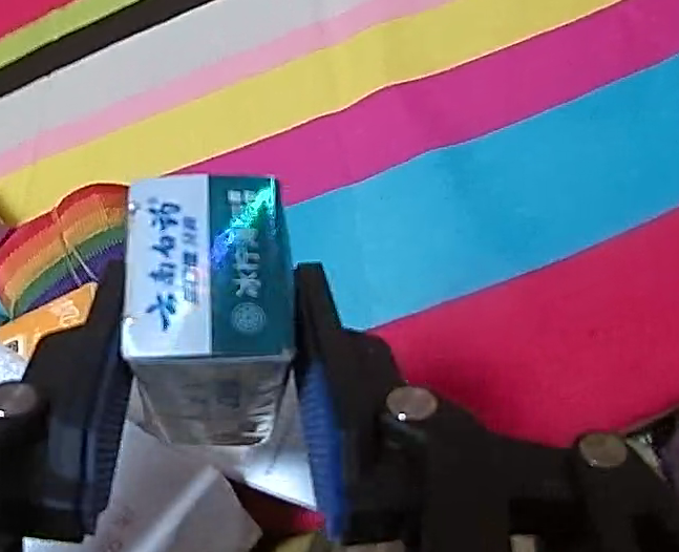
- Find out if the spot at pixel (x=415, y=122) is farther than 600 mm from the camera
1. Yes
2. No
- 2
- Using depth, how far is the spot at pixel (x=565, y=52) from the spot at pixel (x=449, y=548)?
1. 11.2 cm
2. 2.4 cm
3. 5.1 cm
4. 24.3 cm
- 4
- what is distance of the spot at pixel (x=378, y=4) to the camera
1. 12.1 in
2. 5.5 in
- 1
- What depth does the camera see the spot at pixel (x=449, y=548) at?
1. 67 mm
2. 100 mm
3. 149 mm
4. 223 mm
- 1
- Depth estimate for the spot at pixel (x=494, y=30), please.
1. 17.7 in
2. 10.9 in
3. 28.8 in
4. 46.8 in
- 2
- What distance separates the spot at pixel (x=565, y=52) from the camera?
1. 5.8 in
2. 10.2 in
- 2
